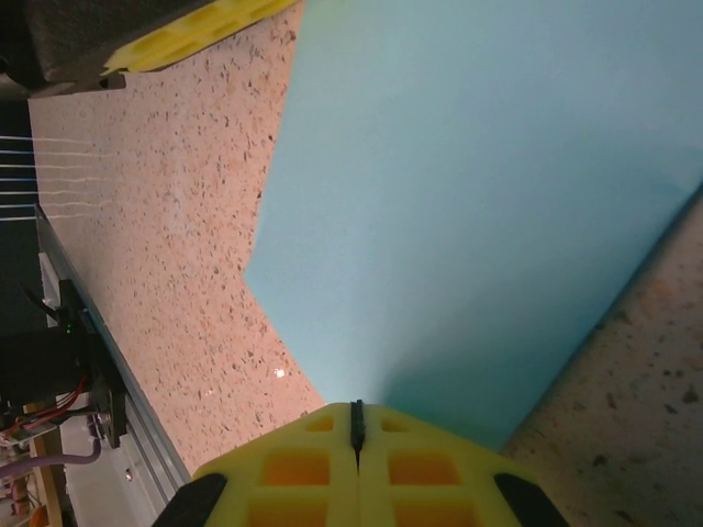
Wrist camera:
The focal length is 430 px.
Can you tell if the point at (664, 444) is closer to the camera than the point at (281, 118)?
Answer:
Yes.
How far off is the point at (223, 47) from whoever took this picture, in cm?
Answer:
14.7
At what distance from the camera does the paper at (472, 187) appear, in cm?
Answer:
8.3
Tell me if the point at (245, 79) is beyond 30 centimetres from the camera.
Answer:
No.
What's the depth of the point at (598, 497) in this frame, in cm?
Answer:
7.3
